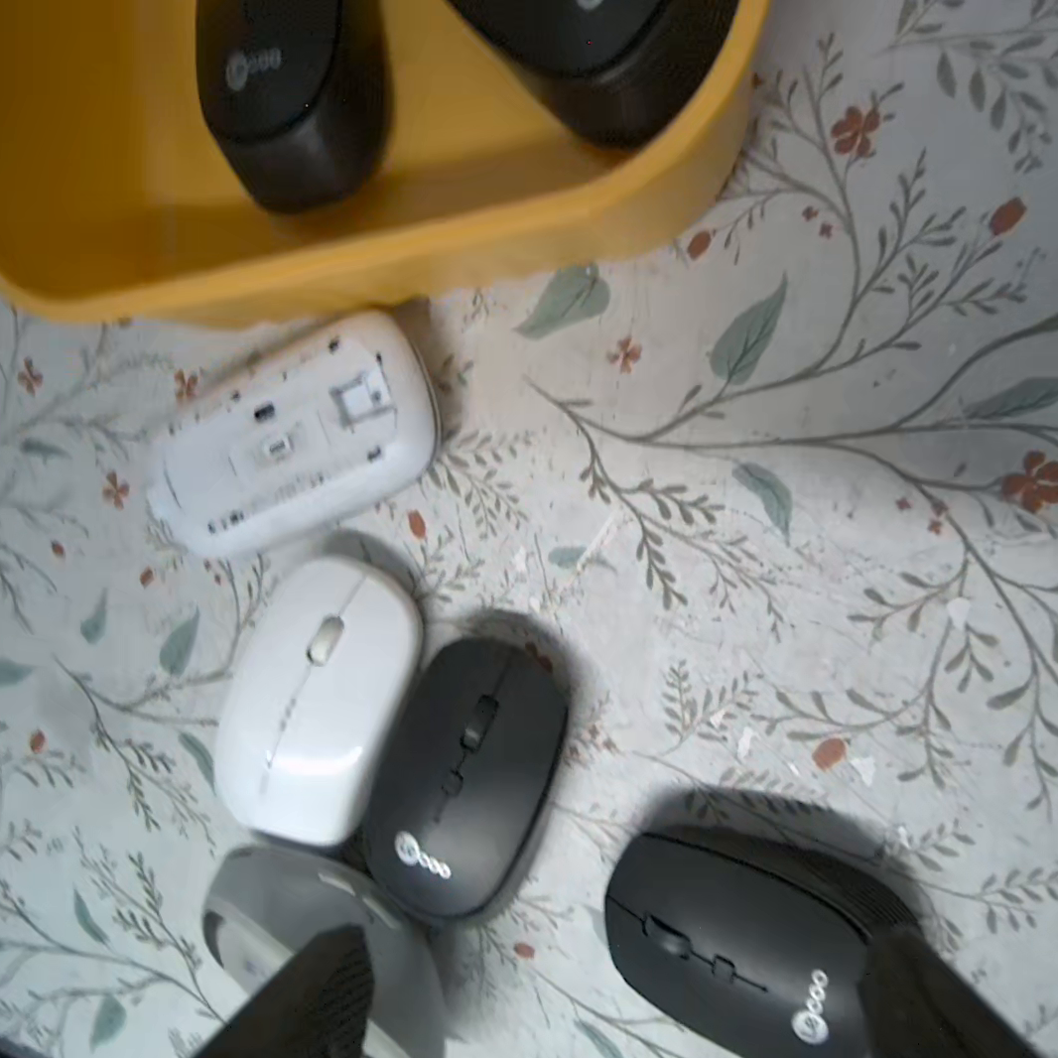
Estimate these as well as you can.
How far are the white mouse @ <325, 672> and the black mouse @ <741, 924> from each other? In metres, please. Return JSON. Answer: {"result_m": 0.155}
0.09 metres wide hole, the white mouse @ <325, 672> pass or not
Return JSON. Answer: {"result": true}
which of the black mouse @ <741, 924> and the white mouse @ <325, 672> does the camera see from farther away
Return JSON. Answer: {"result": "white mouse"}
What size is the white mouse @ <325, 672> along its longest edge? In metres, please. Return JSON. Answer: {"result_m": 0.095}
